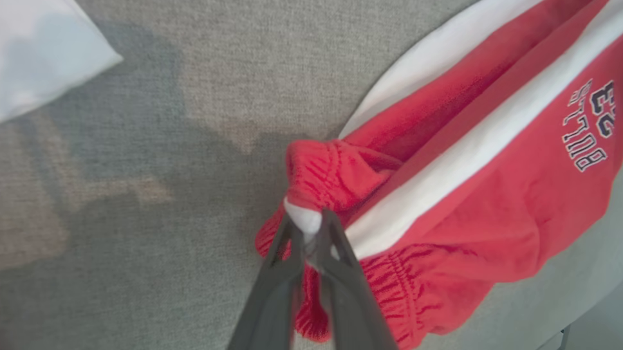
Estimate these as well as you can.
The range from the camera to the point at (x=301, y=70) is 14.7 cm.
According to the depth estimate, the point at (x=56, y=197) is 10.8 cm from the camera.
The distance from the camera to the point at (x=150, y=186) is 12.3 cm.
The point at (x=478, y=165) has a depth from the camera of 12.7 cm.
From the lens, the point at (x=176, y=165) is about 12.6 cm away.
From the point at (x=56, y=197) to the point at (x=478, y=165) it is 15.6 cm.
